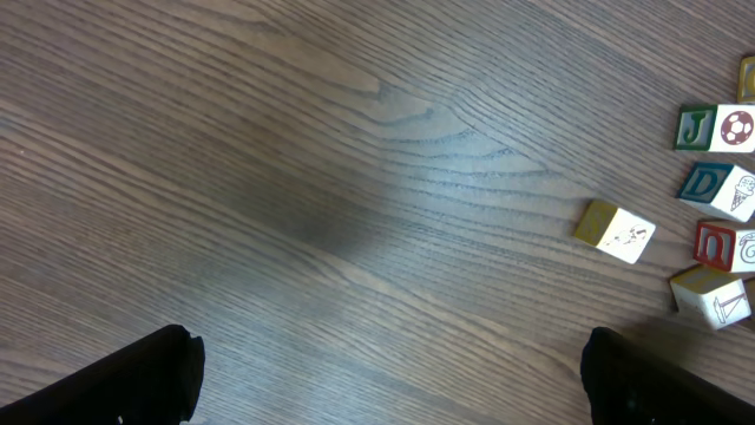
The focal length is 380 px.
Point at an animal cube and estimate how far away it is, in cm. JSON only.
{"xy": [611, 229], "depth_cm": 25.1}
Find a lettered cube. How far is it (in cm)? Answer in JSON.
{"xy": [724, 237], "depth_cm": 26.4}
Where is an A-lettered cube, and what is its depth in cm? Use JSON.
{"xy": [709, 289], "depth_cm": 26.5}
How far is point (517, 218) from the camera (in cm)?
27.8
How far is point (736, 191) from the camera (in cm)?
25.1
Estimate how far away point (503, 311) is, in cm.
29.1
